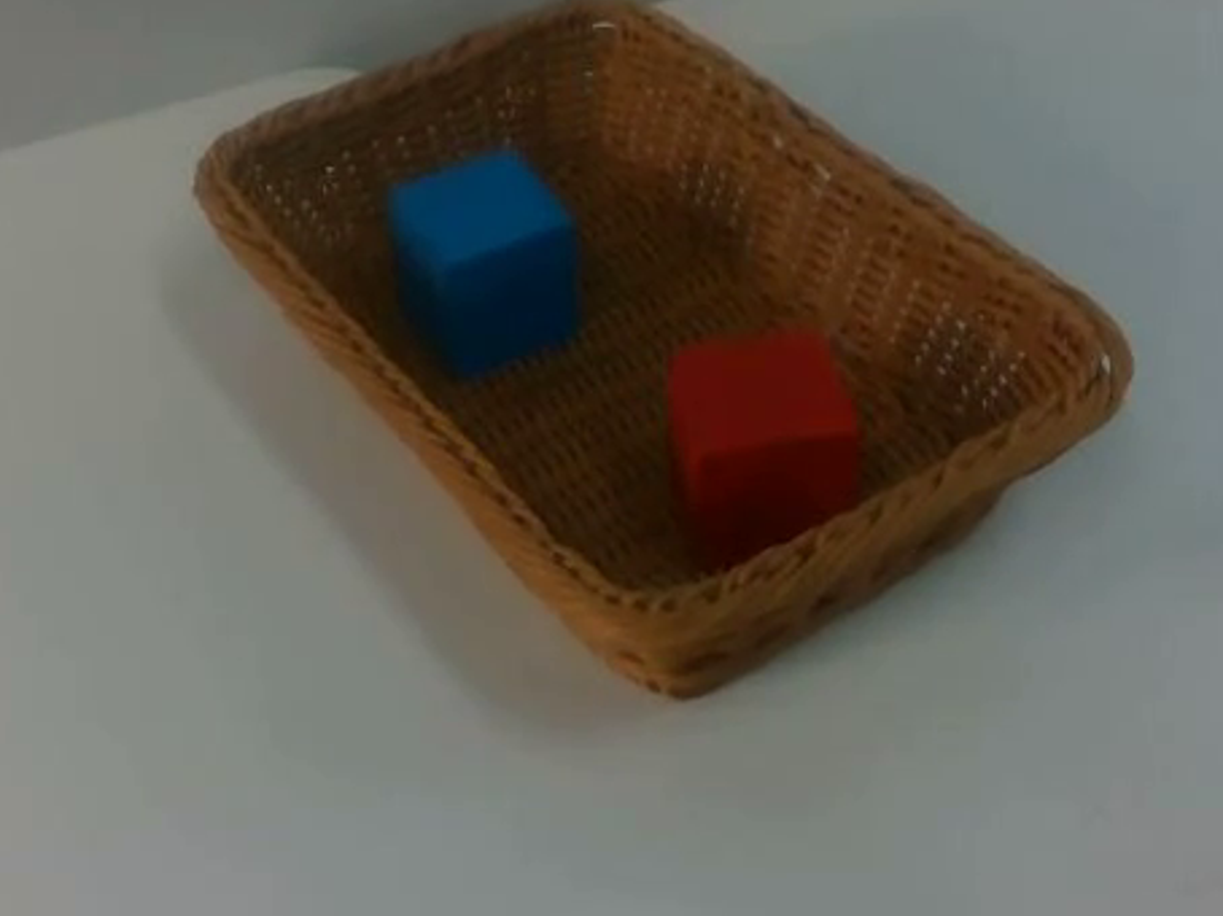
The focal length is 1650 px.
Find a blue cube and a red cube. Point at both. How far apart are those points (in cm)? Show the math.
Blue cube: pixel (486, 243), depth ~ 55.1 cm
Red cube: pixel (761, 410), depth ~ 48.6 cm
Difference in the image plane ~ 10.4 cm
Depth difference = 55.1 - 48.6 = 6.5 cm
Straight-line distance = sqrt(difference in the image plane**2 + depth difference**2) = sqrt(10.4**2 + 6.5**2) = 12.3 cm
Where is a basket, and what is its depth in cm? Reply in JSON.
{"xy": [731, 216], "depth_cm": 61.1}
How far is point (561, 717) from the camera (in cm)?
49.7
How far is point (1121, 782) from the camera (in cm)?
47.0
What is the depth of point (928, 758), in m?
0.48
